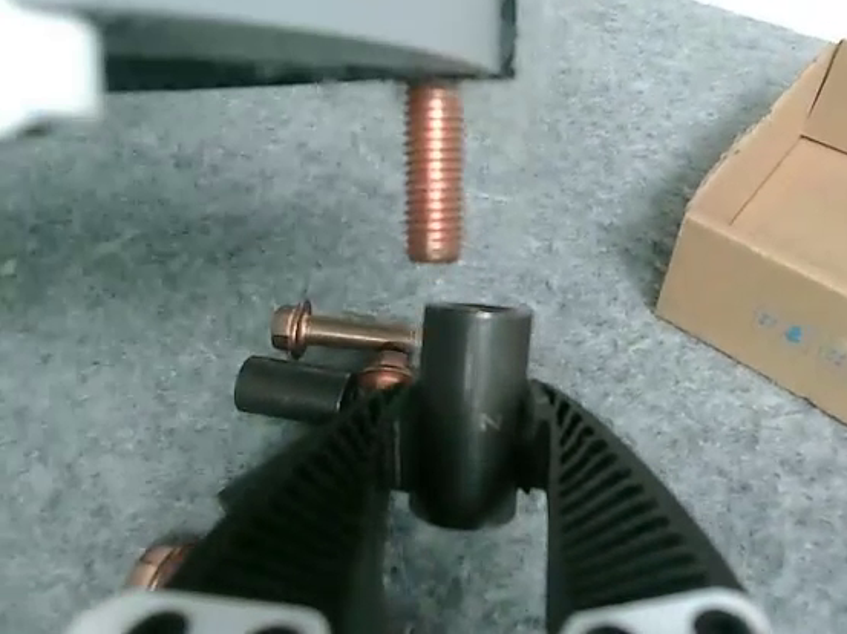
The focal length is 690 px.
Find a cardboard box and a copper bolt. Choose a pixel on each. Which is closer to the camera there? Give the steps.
Cardboard box: pixel (814, 219), depth ≈ 29.8 cm
Copper bolt: pixel (296, 328), depth ≈ 22.6 cm
Comparison: 22.6 < 29.8
Closer: copper bolt
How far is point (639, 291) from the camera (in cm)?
26.3
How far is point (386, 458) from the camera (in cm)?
10.6
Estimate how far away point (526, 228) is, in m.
0.284
